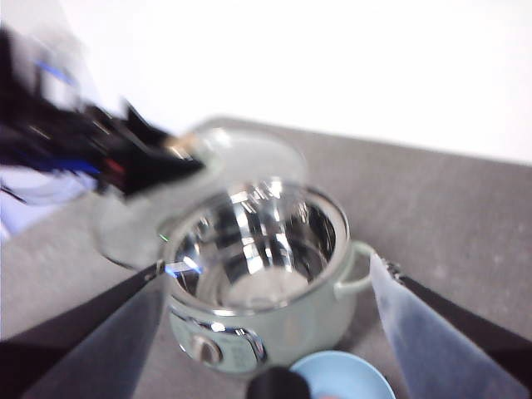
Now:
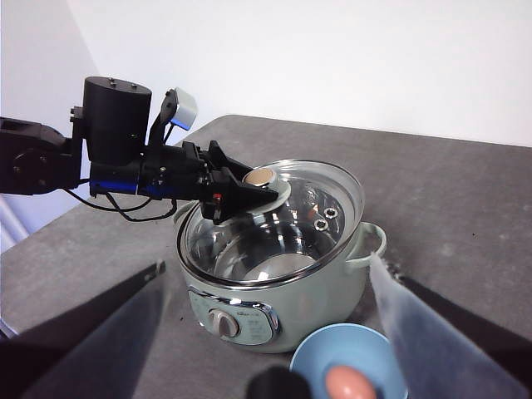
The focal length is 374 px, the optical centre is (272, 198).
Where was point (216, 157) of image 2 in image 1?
moved
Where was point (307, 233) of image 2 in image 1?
[297, 250]
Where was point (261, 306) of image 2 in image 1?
[245, 333]
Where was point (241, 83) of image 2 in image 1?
[233, 86]
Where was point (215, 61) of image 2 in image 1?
[207, 62]
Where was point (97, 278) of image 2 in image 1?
[76, 288]
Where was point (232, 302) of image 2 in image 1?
[214, 327]
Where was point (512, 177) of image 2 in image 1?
[507, 195]
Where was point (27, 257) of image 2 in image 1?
[4, 263]
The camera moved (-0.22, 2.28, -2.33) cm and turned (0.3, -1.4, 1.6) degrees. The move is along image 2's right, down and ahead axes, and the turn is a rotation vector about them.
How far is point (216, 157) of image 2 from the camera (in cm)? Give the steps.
Match in image 1: it moved, so can't triangulate
Depth by eye: about 44.0 cm
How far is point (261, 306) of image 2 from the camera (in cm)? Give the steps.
Match in image 1: (245, 333)
Lens distortion: small
Corrected for the turn = (245, 333) rotated by (-0.3, 1.4, -1.6) degrees = (258, 336)
Disparity in y = 336 - 306 = 30 px
Pixels from centre = 336 - 198 = 138 px
Depth = (focal length * move down - pixels from centre * move ahead) / disparity = (374 * 2.28 - 138 * (-2.33)) / 30 = (852.72 - (-321.54)) / 30 = 1174.26 / 30 = 39.1 cm
